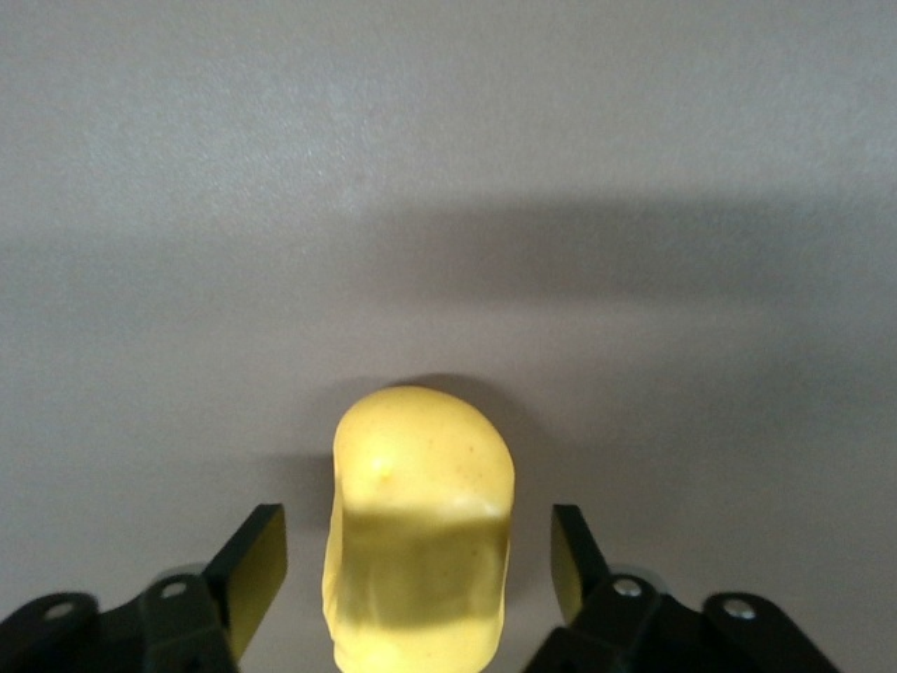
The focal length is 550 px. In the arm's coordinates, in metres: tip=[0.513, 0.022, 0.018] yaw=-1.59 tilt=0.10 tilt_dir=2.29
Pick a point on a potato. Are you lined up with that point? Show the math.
Potato: at (419, 540)
Spot straight below the gripper: (418, 547)
Error right in the image ≈ 0.005 m
Error up in the image ≈ 0.018 m
Image right, in the arm's axes = (cos(yaw), sin(yaw)) = (cos(-1.59), sin(-1.59)) = (-0.019, -1.000)
Image up, in the arm's axes = (-sin(yaw), cos(yaw)) = (1.000, -0.019)
Move = error right · image right + error up · image up = 0.005 · (-0.019, -1.000) + 0.018 · (1.000, -0.019) = (0.018, -0.005) m
New position = tip + move = (0.513, 0.022) + (0.018, -0.005) = (0.531, 0.017) m
Length of the move = √(0.018² + (-0.005)²) = 0.019 m
Lined up (within 0.02 m)? 0.019 < 0.02, so yes
